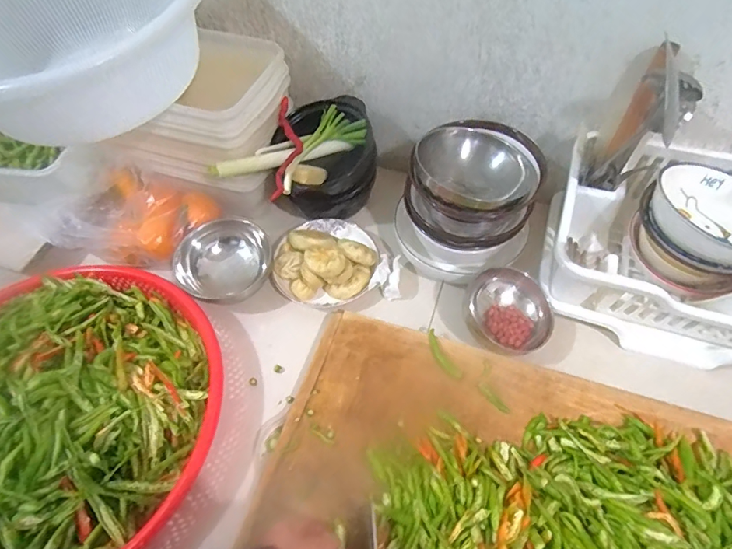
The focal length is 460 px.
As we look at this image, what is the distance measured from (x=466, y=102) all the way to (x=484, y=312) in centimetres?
34.9

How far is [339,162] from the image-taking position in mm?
833

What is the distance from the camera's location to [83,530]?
54.8 centimetres

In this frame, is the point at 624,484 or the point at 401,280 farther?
the point at 401,280

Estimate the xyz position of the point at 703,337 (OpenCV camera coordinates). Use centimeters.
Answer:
(50.0, 9.3, 67.1)

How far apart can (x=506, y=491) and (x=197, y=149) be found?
675mm

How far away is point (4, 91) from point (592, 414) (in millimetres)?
831

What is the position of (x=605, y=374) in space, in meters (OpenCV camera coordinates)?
(0.431, 0.180, 0.817)

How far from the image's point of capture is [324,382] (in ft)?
2.190

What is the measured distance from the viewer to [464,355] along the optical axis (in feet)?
2.216

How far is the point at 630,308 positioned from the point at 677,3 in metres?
0.399

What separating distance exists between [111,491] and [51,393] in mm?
148

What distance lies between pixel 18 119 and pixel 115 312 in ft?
0.943

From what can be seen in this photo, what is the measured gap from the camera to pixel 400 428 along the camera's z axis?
0.620 metres

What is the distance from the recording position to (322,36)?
0.745 metres

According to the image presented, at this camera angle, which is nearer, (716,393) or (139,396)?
(139,396)

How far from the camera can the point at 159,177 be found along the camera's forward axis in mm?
846

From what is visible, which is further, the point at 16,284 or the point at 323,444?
the point at 16,284

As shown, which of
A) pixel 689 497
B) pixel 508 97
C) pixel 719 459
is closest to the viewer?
pixel 689 497

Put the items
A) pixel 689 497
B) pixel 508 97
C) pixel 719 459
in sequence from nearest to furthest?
pixel 689 497, pixel 719 459, pixel 508 97

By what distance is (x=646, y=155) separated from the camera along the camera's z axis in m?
0.716

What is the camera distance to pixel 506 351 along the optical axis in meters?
0.674

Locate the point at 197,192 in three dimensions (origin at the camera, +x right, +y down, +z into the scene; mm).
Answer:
(-299, -146, 813)
